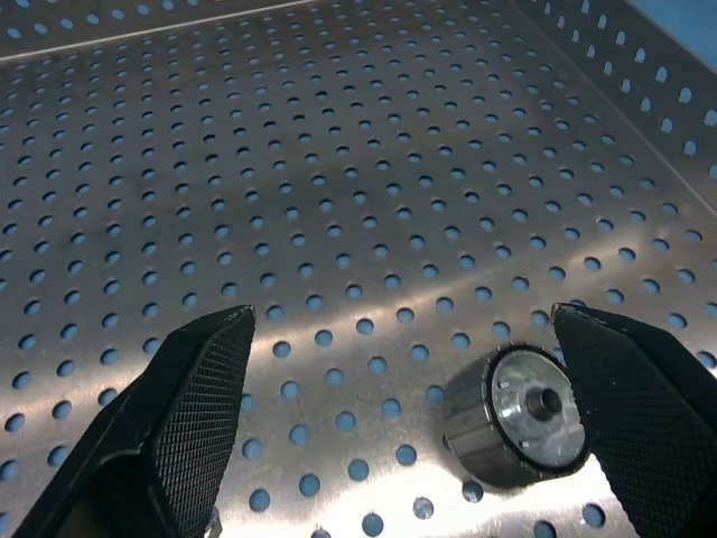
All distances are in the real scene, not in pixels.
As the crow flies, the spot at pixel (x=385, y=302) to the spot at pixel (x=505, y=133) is 0.117 meters.
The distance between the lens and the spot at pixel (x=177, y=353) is 0.074 meters.
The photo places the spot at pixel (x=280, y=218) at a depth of 0.205 meters.
